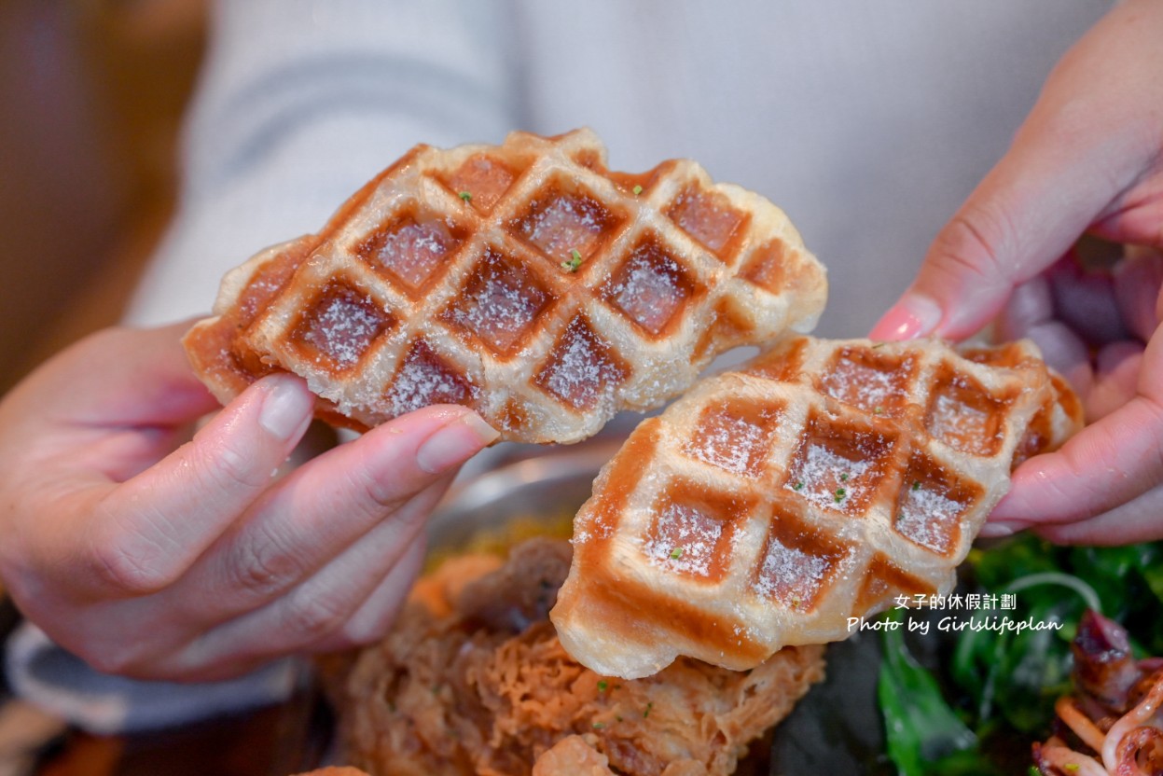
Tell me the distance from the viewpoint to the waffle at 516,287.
Roughly 214 mm.
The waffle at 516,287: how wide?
About 53 mm.
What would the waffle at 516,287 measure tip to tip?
Approximately 113 mm.
